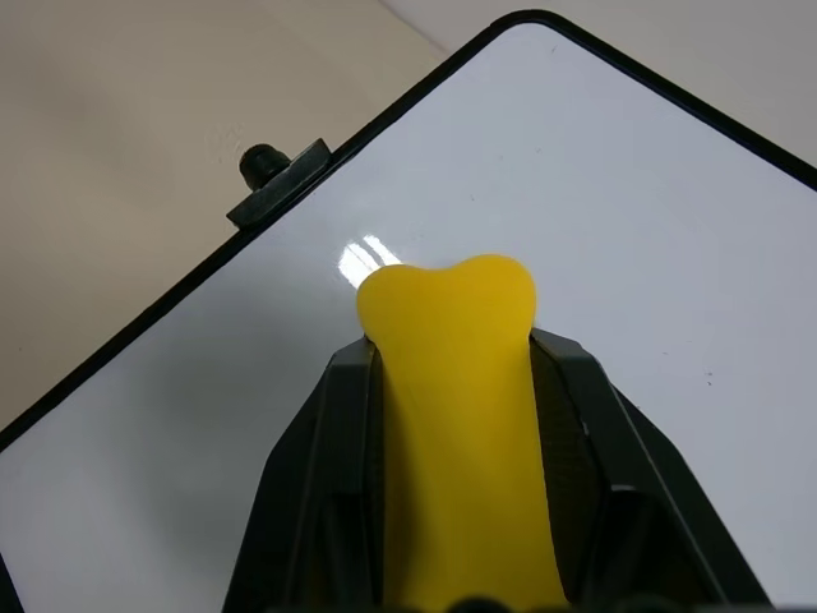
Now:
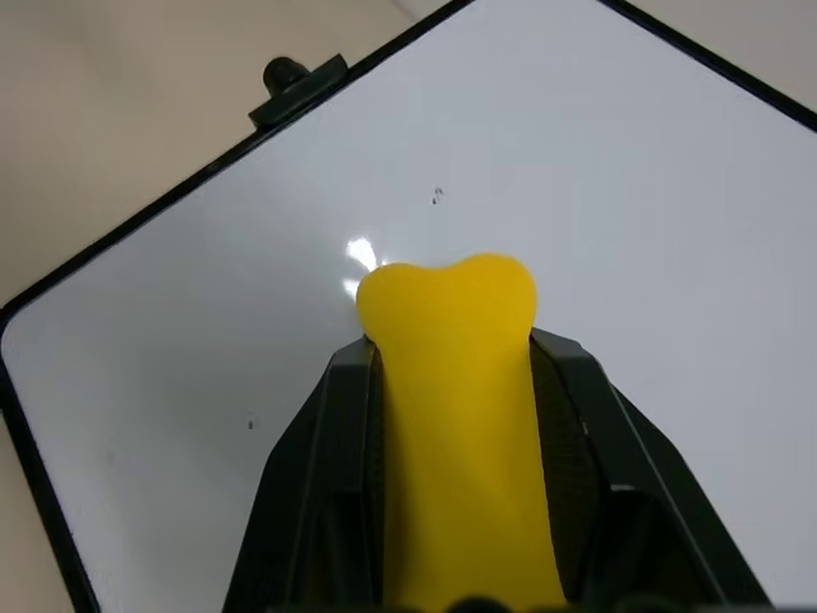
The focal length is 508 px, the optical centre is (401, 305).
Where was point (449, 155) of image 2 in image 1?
[448, 254]
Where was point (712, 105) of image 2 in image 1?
[732, 182]
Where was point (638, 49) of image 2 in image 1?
[646, 119]
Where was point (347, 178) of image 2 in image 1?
[339, 285]
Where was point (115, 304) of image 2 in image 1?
[101, 442]
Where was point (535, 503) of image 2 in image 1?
moved
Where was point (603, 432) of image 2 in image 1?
on the gripper
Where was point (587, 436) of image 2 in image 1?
on the gripper
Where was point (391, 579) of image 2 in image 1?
on the gripper
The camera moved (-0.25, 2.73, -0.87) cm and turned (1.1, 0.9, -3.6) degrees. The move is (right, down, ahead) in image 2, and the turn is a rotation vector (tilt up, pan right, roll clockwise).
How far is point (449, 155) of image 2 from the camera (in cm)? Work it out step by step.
Match in image 1: (448, 254)
Lens distortion: small
With the camera's turn undone = (448, 254) rotated by (-1.1, -0.9, 3.6) degrees = (443, 267)
Disparity in y = 267 − 155 = 112 px
Pixels from centre = 267 − 305 = -38 px
Depth = (focal length × move down − pixels from centre × move ahead) ÷ disparity = (508 × 2.73 − (-38) × (-0.87)) ÷ 112 = (1386.84 − 33.06) ÷ 112 = 1353.78 ÷ 112 = 12.1 cm
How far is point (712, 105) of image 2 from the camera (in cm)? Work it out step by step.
Match in image 1: (732, 182)
Lens distortion: small
With the camera's turn undone = (732, 182) rotated by (-1.1, -0.9, 3.6) degrees = (726, 214)
Disparity in y = 214 − 105 = 109 px
Pixels from centre = 214 − 305 = -91 px
Depth = (focal length × move down − pixels from centre × move ahead) ÷ disparity = (508 × 2.73 − (-91) × (-0.87)) ÷ 109 = (1386.84 − 79.17) ÷ 109 = 1307.67 ÷ 109 = 12.0 cm
